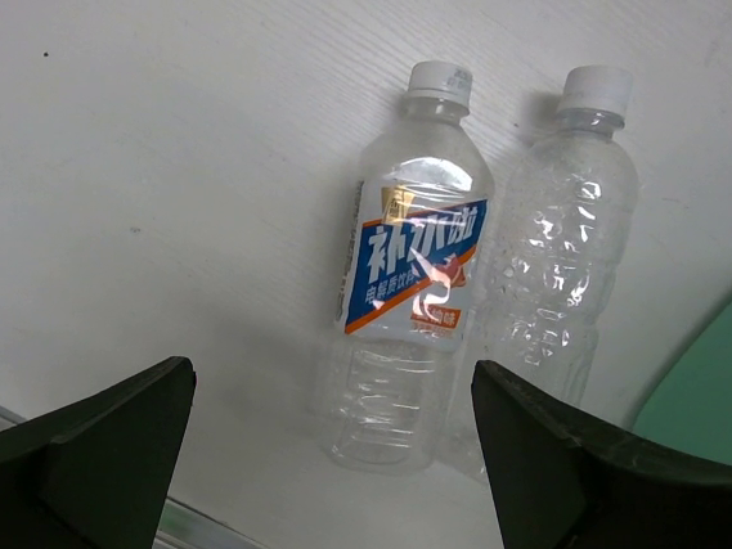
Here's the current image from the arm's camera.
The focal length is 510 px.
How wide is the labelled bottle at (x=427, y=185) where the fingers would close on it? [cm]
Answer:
5.8
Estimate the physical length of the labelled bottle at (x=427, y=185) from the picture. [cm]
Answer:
19.5
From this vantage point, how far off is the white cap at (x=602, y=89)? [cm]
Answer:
23.0
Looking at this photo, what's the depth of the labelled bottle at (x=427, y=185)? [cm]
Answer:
21.7
